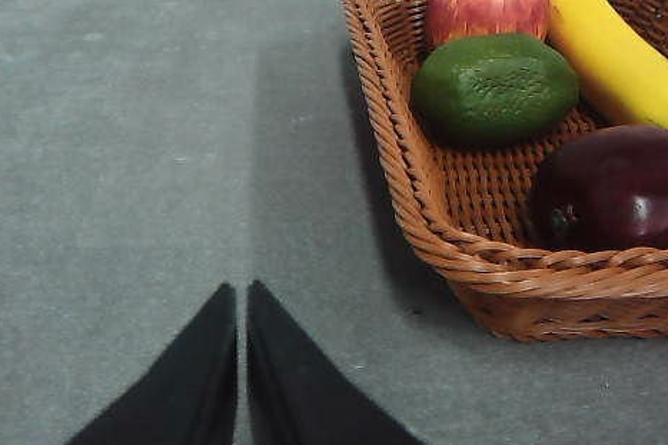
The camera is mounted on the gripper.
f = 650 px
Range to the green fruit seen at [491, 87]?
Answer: Looks like 31.5 centimetres.
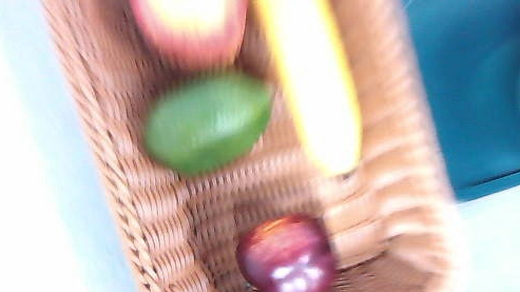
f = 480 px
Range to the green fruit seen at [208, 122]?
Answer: Looks like 29.1 centimetres.
